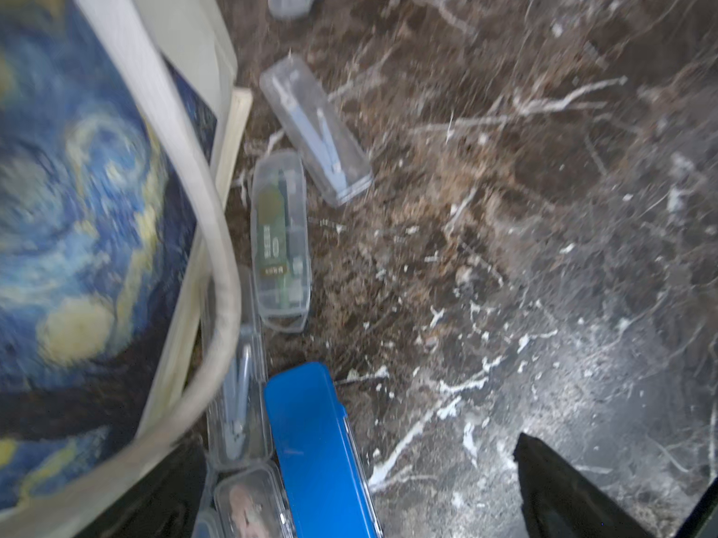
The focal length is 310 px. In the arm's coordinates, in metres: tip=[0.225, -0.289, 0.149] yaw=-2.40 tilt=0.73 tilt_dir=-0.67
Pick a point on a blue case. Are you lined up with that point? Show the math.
Blue case: pixel (333, 513)
Where the gripper would land, going straight down: (387, 401)
Error right in the image ≈ -0.037 m
Error up in the image ≈ -0.065 m
Image right, in the arm's axes = (cos(yaw), sin(yaw)) = (cos(-2.40), sin(-2.40)) = (-0.737, -0.675)
Image up, in the arm's axes = (-sin(yaw), cos(yaw)) = (0.675, -0.737)
Move = error right × image right + error up × image up = -0.037 × (-0.737, -0.675) + (-0.065) × (0.675, -0.737) = (-0.017, 0.073) m
New position = tip + move = (0.225, -0.289) + (-0.017, 0.073) = (0.208, -0.216) m
Distance to move = √((-0.017)² + 0.073²) = 0.075 m
Lined up (within 0.02 m)? 0.075 ≥ 0.02, so no
